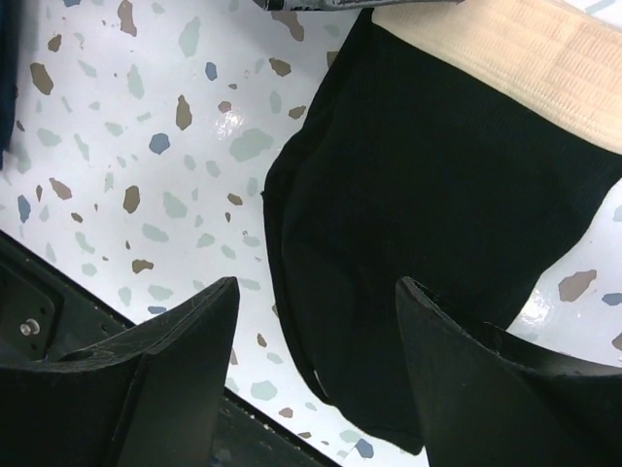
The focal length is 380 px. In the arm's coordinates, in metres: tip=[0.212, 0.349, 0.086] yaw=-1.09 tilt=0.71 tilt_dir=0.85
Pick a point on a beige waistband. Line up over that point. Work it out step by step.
Beige waistband: at (545, 53)
Going straight down, the gripper lands at: (351, 246)
Error right in the image ≈ 0.086 m
Error up in the image ≈ 0.094 m
Image right, in the arm's axes = (cos(yaw), sin(yaw)) = (cos(-1.09), sin(-1.09)) = (0.462, -0.887)
Image up, in the arm's axes = (-sin(yaw), cos(yaw)) = (0.887, 0.462)
Move = error right · image right + error up · image up = 0.086 · (0.462, -0.887) + 0.094 · (0.887, 0.462) = (0.123, -0.033) m
New position = tip + move = (0.212, 0.349) + (0.123, -0.033) = (0.335, 0.316) m
Length of the move = √(0.123² + (-0.033)²) = 0.127 m
Lined up to begin with (within 0.02 m)? 0.127 ≥ 0.02, so no
